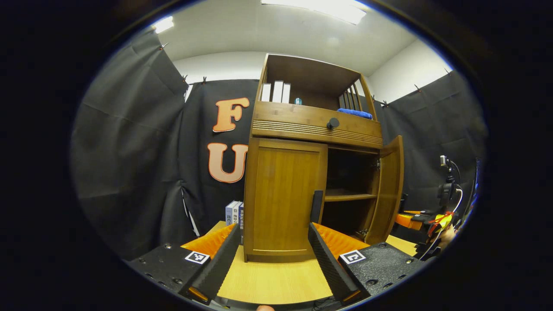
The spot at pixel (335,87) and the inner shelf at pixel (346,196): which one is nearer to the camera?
The inner shelf at pixel (346,196)
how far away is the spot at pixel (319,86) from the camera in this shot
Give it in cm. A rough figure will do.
86 centimetres
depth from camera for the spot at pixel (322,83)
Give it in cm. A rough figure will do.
82 centimetres
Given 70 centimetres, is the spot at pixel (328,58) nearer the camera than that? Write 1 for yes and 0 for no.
0
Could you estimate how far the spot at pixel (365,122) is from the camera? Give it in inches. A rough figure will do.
19 inches
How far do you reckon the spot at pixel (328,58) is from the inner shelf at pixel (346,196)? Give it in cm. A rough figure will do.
236 centimetres
